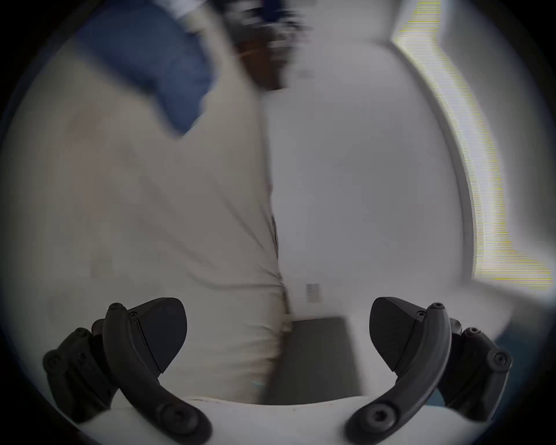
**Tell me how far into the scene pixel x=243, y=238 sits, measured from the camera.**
Maybe 73.0 cm.

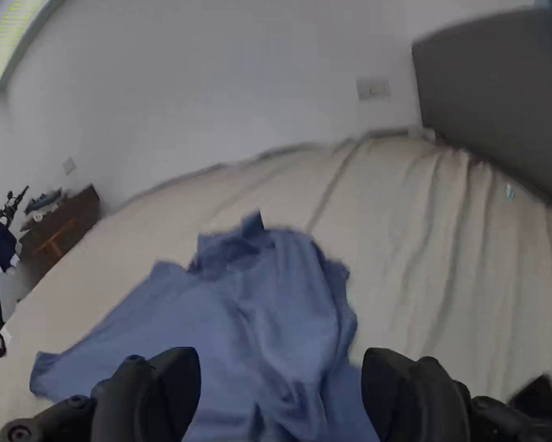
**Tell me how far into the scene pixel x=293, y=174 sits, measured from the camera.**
Maybe 79.1 cm.

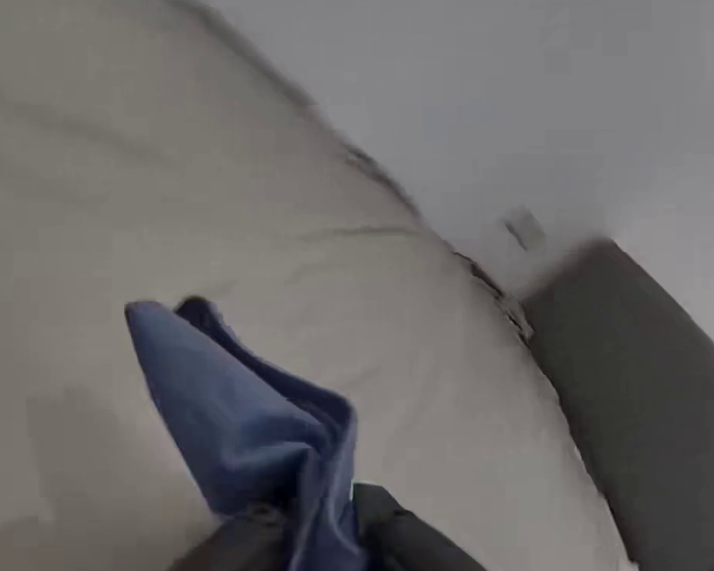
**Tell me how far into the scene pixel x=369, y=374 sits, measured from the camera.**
Maybe 48.0 cm.

